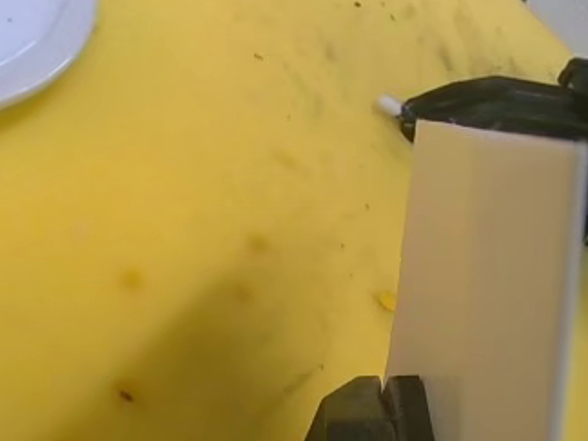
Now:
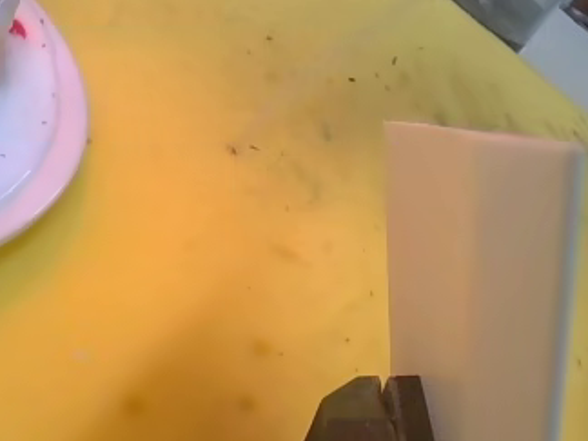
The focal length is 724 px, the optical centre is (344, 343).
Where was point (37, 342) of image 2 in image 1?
[37, 206]
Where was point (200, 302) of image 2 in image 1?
[200, 191]
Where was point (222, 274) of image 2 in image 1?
[222, 169]
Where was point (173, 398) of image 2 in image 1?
[170, 275]
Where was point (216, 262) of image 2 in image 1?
[217, 156]
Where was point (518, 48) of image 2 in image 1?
out of view
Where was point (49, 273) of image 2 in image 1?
[52, 145]
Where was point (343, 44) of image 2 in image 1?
out of view
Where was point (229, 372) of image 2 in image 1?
[226, 259]
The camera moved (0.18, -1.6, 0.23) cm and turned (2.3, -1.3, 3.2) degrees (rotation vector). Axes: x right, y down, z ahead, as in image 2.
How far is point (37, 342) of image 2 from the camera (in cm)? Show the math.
Same point in image 1: (37, 206)
Lens distortion: small
With the camera's turn undone = (37, 206) rotated by (-2.3, 1.3, -3.2) degrees = (52, 254)
Disparity in y = 254 - 342 = -88 px
Pixels from centre = 254 - 343 = -89 px
Depth = (focal length * move down - pixels from centre * move ahead) / disparity = (724 * (-1.6) - (-89) * 0.23) / (-88) = (-1158.4 - (-20.47)) / (-88) = -1137.93 / (-88) = 12.9 cm
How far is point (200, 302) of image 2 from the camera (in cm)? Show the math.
Same point in image 1: (200, 191)
Lens distortion: small
With the camera's turn undone = (200, 191) rotated by (-2.3, 1.3, -3.2) degrees = (211, 229)
Disparity in y = 229 - 302 = -73 px
Pixels from centre = 229 - 343 = -114 px
Depth = (focal length * move down - pixels from centre * move ahead) / disparity = (724 * (-1.6) - (-114) * 0.23) / (-73) = (-1158.4 - (-26.22)) / (-73) = -1132.18 / (-73) = 15.5 cm
